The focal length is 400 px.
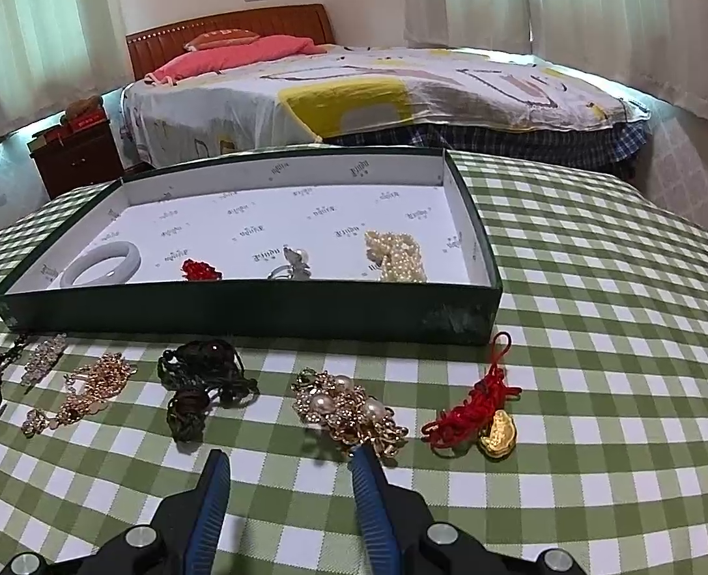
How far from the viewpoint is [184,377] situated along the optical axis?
0.17 meters

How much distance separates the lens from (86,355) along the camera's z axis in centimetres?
19.3

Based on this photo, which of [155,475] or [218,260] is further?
[218,260]

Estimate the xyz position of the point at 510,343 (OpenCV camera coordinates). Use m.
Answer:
(0.079, 0.025, 0.188)

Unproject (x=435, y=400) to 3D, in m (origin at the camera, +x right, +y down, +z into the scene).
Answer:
(0.036, 0.047, 0.164)

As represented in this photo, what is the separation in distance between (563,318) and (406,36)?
226.5cm

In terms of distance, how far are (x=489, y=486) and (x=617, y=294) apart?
17.3 cm

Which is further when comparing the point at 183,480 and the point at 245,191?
the point at 245,191

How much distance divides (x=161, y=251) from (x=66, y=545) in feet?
0.74

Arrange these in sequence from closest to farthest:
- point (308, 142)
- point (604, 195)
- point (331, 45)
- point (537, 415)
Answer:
point (537, 415) → point (604, 195) → point (308, 142) → point (331, 45)

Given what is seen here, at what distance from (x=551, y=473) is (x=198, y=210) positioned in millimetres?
333

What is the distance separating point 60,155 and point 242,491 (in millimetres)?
2224

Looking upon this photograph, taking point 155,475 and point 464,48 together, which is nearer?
point 155,475

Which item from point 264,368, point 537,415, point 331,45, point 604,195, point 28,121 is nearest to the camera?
point 537,415

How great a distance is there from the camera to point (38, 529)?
0.10 m

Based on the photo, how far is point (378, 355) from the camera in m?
0.19

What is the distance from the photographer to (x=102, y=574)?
0.05 metres

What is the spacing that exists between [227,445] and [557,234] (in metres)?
0.28

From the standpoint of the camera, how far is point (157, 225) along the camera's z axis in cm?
32.6

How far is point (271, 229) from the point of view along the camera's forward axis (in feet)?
0.97

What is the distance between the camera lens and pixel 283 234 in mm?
287

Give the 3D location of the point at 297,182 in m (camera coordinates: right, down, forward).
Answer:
(-0.050, -0.099, 0.361)

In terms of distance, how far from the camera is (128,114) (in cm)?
172.0
